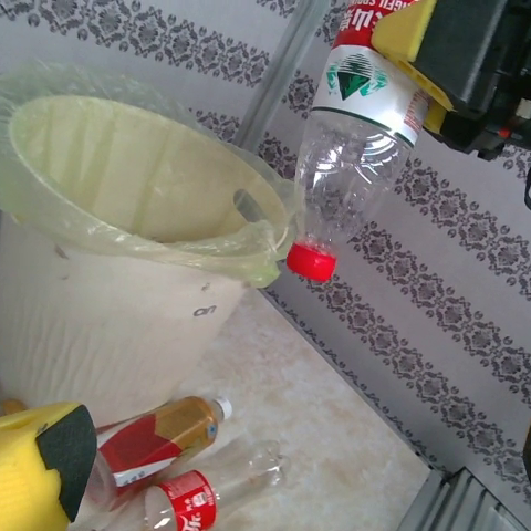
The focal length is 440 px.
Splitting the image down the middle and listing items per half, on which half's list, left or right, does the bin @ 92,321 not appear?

right

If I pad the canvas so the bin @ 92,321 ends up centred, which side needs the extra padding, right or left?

left

